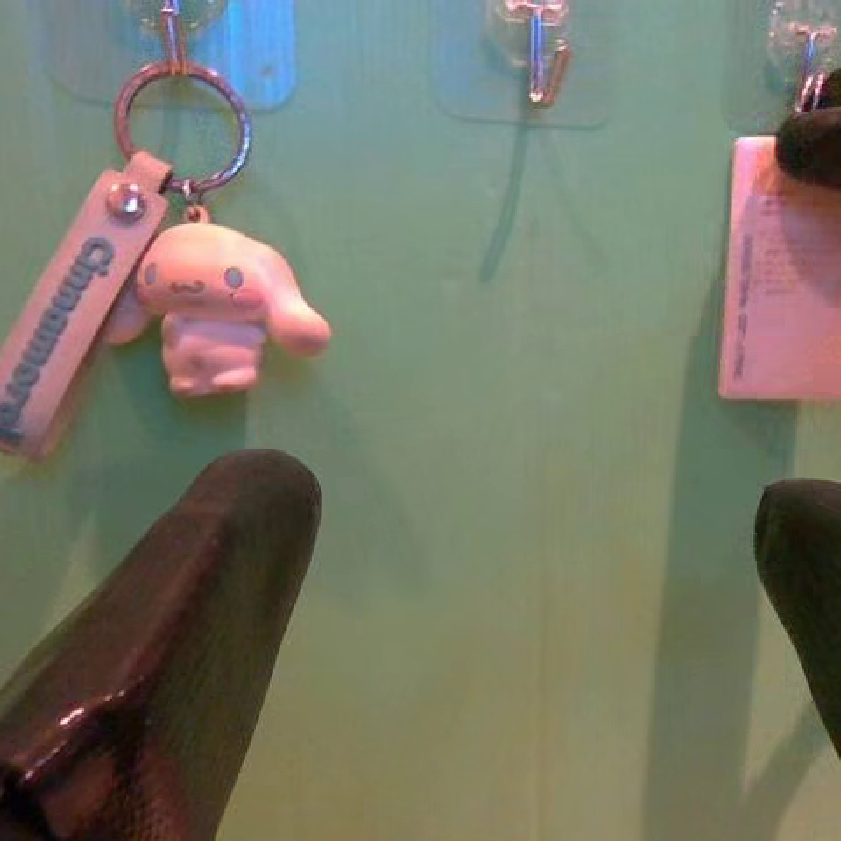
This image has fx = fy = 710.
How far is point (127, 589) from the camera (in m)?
0.064
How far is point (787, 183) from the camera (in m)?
0.217
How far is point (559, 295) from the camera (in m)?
0.202
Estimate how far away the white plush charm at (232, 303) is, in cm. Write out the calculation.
Real span ≈ 3.7 cm
Edges: (170, 383), (274, 251)
Span in the image = √((274 - 170)² + (383 - 251)²) = 168 px
Depth = focal length × real span / span in the image = 710 × 3.7 / 168 = 15.6 cm
